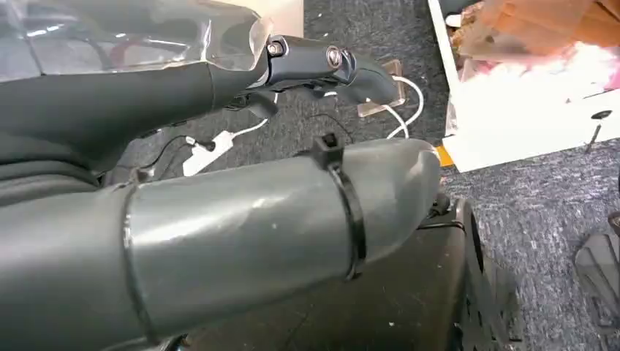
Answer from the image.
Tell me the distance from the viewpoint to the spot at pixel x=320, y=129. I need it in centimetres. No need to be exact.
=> Depth: 67 cm.
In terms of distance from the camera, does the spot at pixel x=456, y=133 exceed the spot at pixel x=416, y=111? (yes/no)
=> no
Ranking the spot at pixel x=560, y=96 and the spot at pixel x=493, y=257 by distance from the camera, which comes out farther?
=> The more distant is the spot at pixel x=493, y=257.
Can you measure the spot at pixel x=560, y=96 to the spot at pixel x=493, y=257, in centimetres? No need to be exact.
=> Looks like 23 cm.
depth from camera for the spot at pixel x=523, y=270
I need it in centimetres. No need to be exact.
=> It's 43 cm away.
